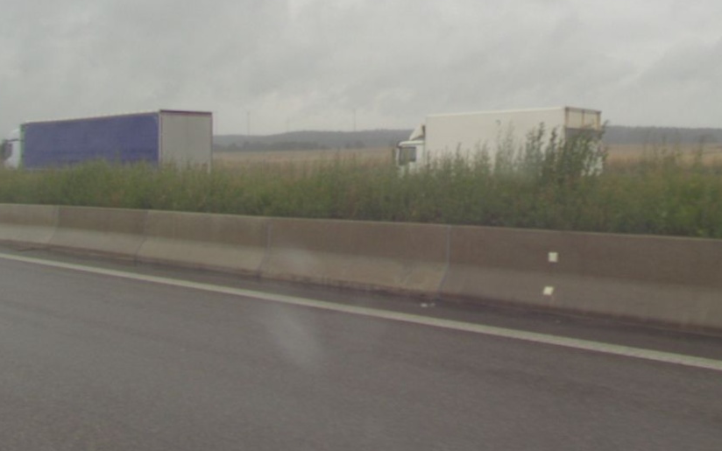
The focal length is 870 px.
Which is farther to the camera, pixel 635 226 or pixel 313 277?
pixel 313 277

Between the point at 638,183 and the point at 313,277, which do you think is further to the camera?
the point at 313,277

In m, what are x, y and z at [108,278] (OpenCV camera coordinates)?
(-3.64, 0.72, 13.13)

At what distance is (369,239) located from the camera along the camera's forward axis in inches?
437

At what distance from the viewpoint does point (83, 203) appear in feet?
57.2

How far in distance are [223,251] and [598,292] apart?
21.6 feet

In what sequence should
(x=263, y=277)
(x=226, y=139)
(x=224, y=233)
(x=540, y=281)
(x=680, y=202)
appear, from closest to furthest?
(x=680, y=202), (x=540, y=281), (x=263, y=277), (x=224, y=233), (x=226, y=139)

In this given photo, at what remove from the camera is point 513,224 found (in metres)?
9.77

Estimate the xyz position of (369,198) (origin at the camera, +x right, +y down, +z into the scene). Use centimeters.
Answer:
(12, -37, 1182)

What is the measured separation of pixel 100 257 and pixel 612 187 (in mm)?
9844

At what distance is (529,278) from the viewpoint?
9.29 m

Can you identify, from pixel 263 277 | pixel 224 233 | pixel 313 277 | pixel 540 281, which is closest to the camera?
pixel 540 281

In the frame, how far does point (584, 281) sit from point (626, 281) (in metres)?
0.47

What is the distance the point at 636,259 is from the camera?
8.30 metres

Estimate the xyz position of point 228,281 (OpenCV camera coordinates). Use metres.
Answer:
(-1.91, 0.77, 13.08)

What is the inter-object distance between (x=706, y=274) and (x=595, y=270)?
1.20 m

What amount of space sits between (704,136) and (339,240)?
4977 mm

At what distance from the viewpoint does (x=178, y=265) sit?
14131 millimetres

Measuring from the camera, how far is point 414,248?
1046 cm

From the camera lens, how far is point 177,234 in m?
14.6

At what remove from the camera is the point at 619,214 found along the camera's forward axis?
8.78 m

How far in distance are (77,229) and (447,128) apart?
18.2 m

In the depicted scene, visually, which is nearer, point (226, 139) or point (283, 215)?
point (283, 215)
